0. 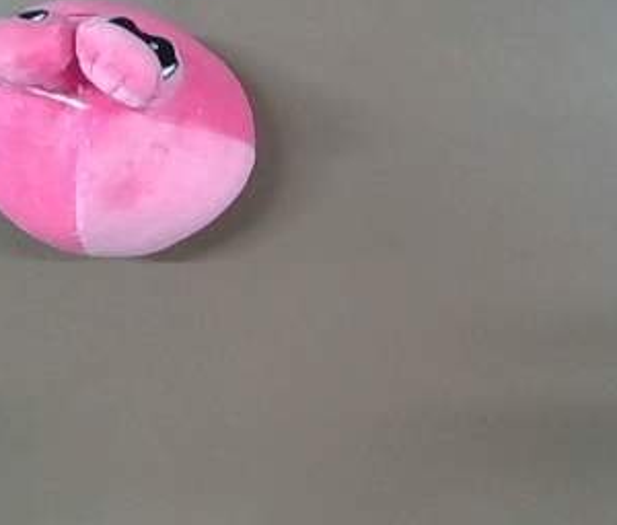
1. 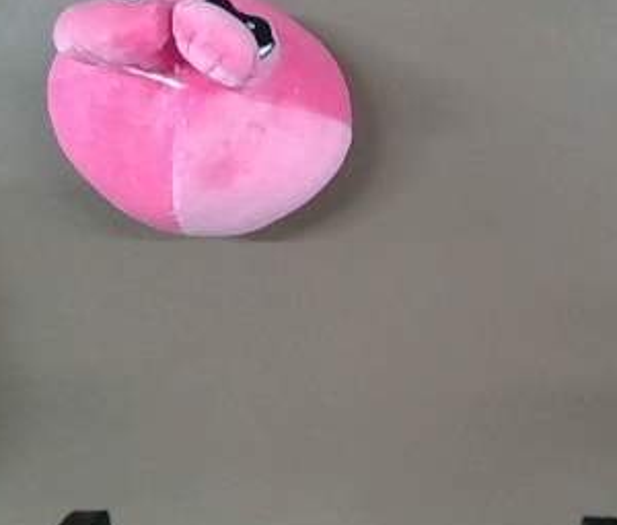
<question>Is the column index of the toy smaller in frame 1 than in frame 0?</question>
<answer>no</answer>
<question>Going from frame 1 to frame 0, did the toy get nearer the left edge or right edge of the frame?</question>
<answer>left edge</answer>
